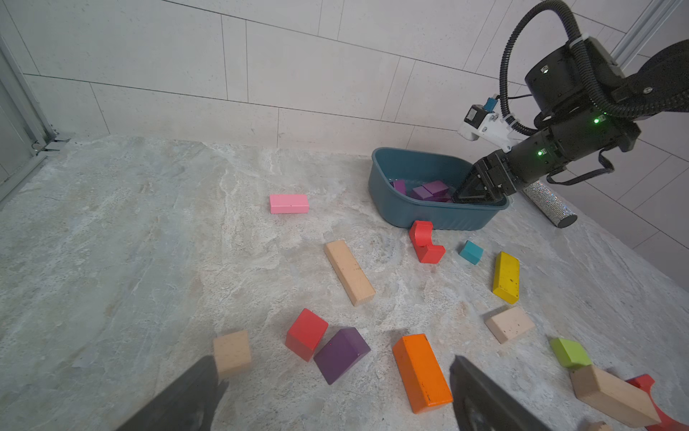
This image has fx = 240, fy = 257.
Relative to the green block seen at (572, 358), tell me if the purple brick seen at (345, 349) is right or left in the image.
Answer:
left
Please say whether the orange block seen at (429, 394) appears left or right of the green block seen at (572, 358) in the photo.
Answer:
left
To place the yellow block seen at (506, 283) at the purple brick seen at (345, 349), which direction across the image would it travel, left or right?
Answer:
left
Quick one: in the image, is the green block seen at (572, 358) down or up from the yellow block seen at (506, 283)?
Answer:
down
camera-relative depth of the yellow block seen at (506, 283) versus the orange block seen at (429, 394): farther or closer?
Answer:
farther
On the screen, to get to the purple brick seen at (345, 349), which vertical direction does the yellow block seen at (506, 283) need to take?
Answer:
down
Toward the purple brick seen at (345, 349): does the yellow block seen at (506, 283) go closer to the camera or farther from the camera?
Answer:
closer
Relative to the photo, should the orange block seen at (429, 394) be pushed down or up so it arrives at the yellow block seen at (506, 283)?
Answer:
up
